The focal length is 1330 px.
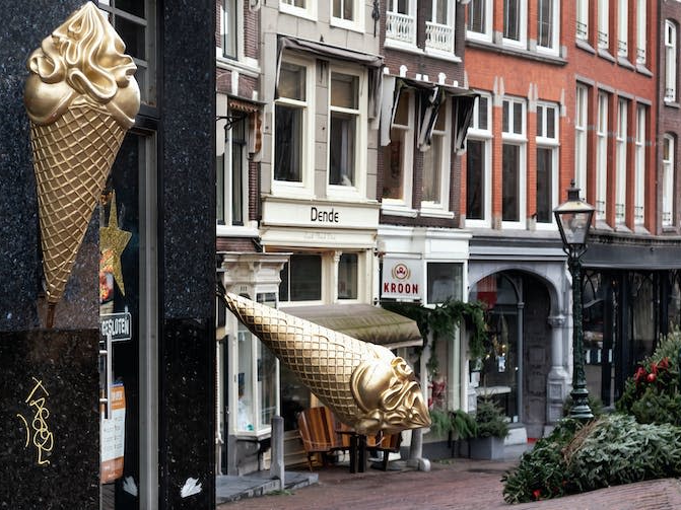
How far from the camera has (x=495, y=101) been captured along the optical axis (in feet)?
87.9

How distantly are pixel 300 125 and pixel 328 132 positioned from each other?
1.88 ft

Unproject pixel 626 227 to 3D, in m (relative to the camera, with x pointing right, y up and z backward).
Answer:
(7.10, 0.68, -33.13)

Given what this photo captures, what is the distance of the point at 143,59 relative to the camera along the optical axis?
656 cm

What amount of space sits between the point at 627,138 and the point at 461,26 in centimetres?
948

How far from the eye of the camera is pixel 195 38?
6755 mm

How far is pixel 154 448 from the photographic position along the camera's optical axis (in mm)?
6605

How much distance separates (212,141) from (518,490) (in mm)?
6806

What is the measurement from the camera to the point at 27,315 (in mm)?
5137

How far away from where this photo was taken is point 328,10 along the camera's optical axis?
70.5 ft

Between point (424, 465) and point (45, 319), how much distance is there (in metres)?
17.4

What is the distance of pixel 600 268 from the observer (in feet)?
101

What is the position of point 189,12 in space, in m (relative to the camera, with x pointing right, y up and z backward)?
(-0.77, 1.23, -6.74)

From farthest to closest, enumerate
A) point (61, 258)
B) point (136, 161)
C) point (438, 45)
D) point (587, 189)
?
point (587, 189)
point (438, 45)
point (136, 161)
point (61, 258)

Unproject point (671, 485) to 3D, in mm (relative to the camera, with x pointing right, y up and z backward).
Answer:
(2725, -1898, -11011)

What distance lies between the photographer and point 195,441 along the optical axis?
6782 millimetres

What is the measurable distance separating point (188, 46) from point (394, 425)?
89.9 inches

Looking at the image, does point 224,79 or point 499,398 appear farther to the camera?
point 499,398

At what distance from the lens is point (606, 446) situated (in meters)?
11.9

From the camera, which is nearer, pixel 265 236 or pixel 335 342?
pixel 335 342

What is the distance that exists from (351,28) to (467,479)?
7583mm

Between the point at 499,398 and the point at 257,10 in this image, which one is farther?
the point at 499,398

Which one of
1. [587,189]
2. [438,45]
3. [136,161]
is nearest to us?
[136,161]
